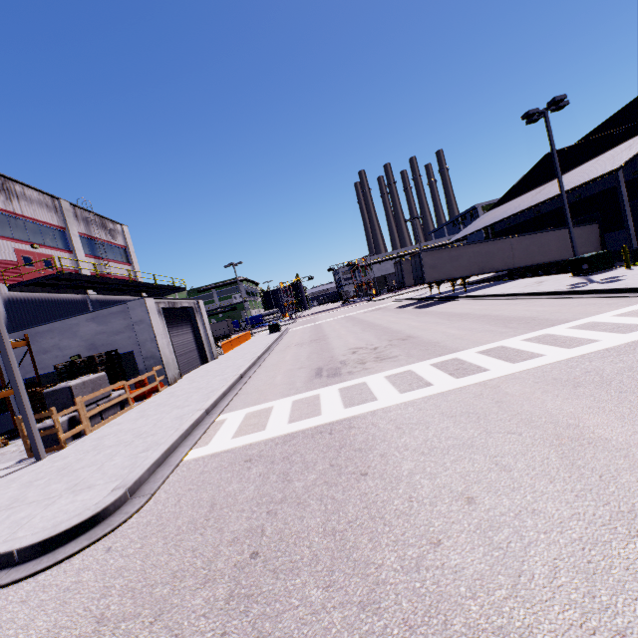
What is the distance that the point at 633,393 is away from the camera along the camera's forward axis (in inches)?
197

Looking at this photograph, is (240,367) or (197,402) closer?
(197,402)

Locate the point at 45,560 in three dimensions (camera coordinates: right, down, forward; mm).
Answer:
(-3897, 3443, 4543)

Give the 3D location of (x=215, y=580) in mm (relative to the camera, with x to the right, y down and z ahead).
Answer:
(-1123, 2847, 3471)

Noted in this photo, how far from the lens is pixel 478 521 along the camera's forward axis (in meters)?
3.34

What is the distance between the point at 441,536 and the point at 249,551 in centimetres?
219

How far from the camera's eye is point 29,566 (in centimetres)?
450

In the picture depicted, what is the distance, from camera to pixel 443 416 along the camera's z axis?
5934mm

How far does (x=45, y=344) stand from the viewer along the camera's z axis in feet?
55.8

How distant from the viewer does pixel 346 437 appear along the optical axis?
6.12m

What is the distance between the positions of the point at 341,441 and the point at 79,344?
1726 cm

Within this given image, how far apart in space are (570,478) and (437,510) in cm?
154

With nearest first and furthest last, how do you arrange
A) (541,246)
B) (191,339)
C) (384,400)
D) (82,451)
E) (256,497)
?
(256,497)
(384,400)
(82,451)
(191,339)
(541,246)

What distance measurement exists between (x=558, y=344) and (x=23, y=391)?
14728 millimetres

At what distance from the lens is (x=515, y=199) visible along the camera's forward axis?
34.3 metres

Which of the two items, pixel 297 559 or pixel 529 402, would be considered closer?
pixel 297 559

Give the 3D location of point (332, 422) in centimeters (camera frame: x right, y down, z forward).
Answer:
(30, 228, 704)

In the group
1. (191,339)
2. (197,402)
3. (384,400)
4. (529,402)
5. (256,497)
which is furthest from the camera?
(191,339)

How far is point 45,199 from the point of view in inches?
906

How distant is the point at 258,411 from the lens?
30.5ft

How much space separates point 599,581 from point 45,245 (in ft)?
96.6

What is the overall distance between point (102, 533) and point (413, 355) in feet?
30.5

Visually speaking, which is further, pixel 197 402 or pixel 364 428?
pixel 197 402
